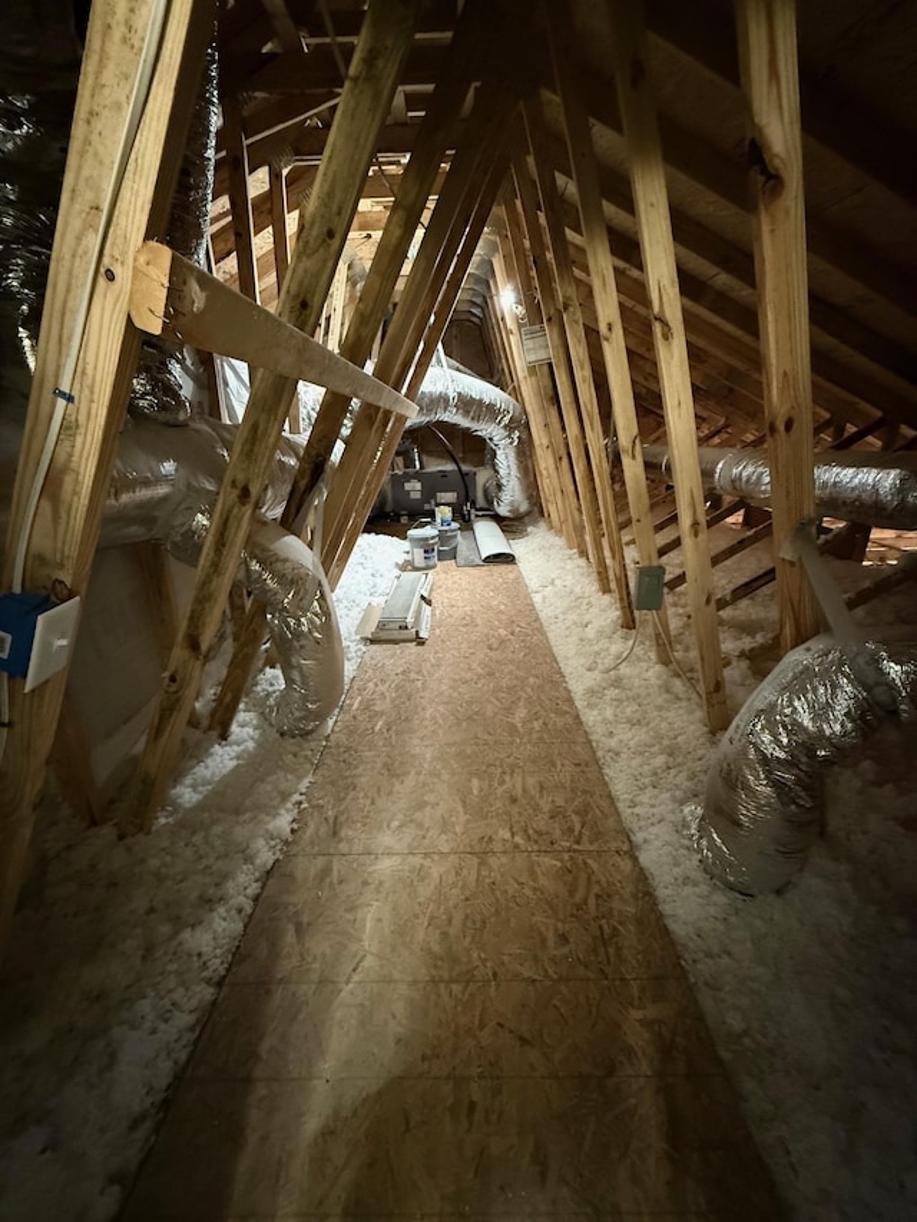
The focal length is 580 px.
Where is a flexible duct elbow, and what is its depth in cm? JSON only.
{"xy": [287, 613], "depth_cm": 178.2}
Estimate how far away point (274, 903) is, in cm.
145.0
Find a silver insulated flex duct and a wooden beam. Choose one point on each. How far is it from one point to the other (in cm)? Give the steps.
Silver insulated flex duct: pixel (267, 563), depth ≈ 173.5 cm
Wooden beam: pixel (579, 357), depth ≈ 244.2 cm
Difference in the image plane ≈ 143.1 cm
Depth difference = 244.2 − 173.5 = 70.7 cm
Total distance = √(difference in the image plane² + depth difference²) = √(143.1² + 70.7²) = 159.6 cm
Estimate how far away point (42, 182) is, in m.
1.206
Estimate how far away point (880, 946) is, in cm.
124.1
